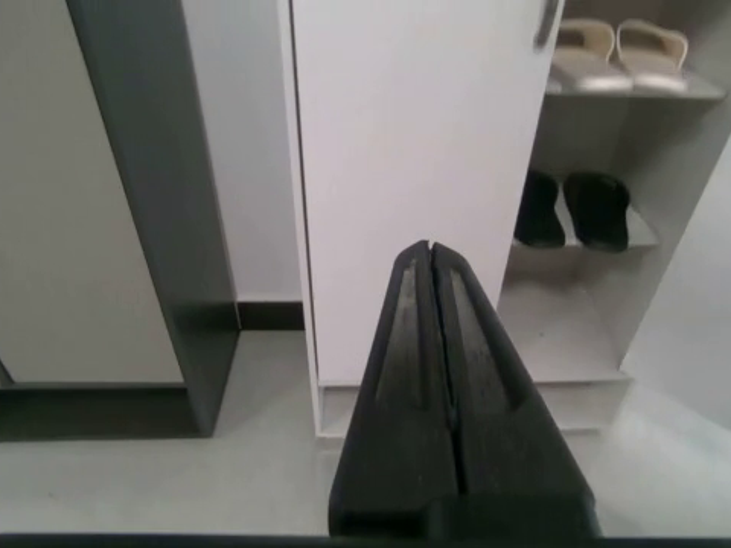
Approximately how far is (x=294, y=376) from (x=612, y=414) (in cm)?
59.2

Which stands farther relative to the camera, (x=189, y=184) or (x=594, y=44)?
(x=189, y=184)

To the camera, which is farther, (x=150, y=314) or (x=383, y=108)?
(x=150, y=314)

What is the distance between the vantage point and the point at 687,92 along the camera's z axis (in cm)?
56.2

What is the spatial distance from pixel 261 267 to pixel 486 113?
0.616 m

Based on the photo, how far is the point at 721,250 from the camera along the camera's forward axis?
0.616 metres

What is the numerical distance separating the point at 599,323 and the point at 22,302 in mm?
906

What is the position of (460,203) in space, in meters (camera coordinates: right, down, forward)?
(0.117, -0.086, 0.604)

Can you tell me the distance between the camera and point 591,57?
1.967 feet

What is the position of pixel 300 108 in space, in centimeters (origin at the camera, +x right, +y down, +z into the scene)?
(-6.8, -17.6, 53.5)

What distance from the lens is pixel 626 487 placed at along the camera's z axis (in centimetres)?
85.2

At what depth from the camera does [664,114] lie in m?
0.704

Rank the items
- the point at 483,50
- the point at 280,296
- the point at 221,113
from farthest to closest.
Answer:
the point at 280,296 > the point at 221,113 > the point at 483,50

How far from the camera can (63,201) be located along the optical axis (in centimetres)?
60.1

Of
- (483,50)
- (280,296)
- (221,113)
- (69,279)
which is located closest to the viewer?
(483,50)

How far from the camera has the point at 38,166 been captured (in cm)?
57.6

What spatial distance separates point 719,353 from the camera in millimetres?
664

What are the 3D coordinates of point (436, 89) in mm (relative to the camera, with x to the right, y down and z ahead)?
(76, -196, 526)

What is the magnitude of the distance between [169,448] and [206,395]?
4.86 inches

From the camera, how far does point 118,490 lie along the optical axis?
0.819 meters

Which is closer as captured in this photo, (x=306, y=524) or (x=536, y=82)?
(x=536, y=82)

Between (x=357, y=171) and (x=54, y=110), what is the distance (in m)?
0.326

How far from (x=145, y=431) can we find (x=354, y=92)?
2.210ft
